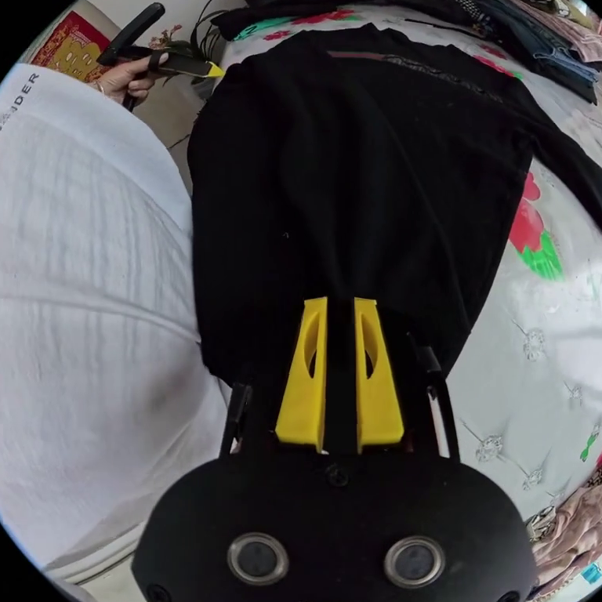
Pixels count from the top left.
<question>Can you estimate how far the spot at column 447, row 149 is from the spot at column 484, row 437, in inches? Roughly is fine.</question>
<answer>12 in</answer>
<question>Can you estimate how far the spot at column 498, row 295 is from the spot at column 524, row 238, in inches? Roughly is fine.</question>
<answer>3 in</answer>
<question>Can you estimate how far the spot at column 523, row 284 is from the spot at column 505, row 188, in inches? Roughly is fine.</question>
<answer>4 in</answer>
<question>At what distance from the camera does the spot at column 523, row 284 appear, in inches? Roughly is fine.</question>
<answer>6 in</answer>
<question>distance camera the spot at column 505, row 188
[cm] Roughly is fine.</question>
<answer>15 cm</answer>
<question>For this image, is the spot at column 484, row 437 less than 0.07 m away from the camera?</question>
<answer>No</answer>
